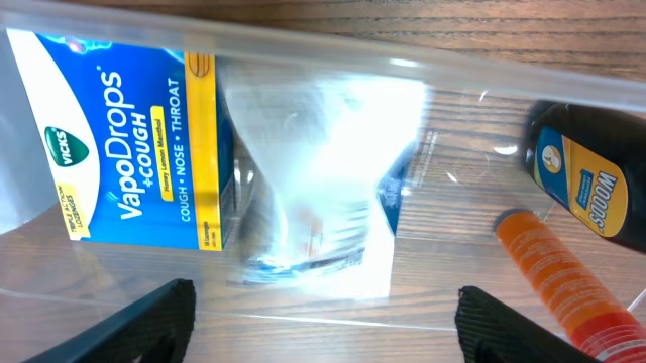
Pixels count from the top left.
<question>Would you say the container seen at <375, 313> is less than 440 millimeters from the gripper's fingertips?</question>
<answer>yep</answer>
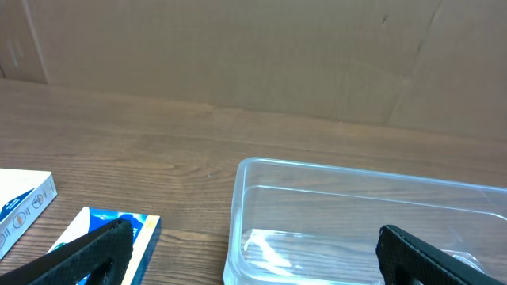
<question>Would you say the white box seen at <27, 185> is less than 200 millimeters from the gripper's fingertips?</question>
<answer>nope</answer>
